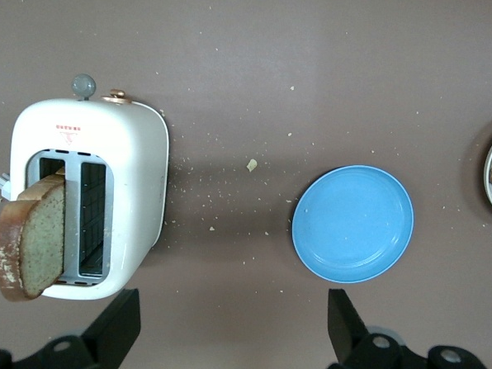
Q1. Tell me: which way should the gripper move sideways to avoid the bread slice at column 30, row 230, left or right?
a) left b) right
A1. b)

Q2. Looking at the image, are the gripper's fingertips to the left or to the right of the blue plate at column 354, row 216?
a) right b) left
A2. b)

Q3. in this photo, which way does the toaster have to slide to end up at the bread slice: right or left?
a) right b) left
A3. b)

